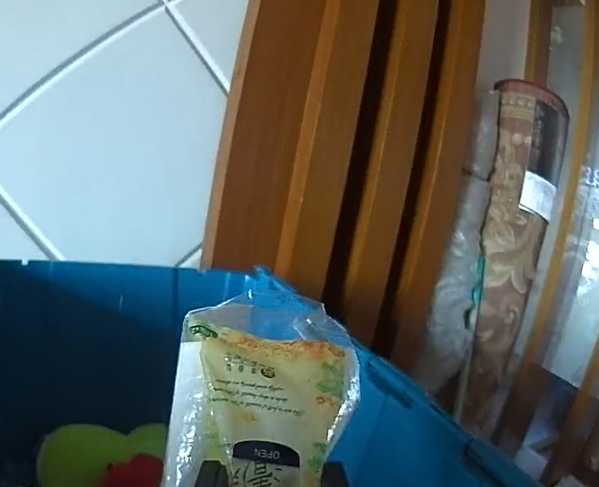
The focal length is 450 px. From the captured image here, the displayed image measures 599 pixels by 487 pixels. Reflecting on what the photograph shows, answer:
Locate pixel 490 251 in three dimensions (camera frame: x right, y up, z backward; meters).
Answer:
(0.443, 0.000, -0.984)

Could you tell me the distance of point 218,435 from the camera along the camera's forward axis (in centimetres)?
9.9

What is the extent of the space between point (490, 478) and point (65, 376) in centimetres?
50.3

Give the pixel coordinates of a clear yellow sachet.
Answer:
[264,436]

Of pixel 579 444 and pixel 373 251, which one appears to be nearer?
pixel 373 251

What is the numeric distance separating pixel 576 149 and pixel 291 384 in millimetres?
1244

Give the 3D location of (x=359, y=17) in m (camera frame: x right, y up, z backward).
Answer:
(0.104, 0.396, -0.702)

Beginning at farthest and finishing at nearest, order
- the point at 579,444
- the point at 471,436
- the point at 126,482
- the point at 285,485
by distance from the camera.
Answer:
1. the point at 579,444
2. the point at 126,482
3. the point at 471,436
4. the point at 285,485

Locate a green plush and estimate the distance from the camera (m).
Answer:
(93, 443), 0.431 m

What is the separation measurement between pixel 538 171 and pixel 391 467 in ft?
3.051

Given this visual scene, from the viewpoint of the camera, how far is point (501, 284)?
38.44 inches

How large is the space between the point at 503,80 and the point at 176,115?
0.797 metres

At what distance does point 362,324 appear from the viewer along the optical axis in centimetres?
83.8

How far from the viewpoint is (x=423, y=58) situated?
0.786 m

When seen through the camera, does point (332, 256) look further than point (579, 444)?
No

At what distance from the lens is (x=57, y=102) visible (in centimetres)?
63.7

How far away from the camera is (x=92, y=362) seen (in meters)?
0.509

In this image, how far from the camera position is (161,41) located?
0.702 metres

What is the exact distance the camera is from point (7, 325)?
466mm
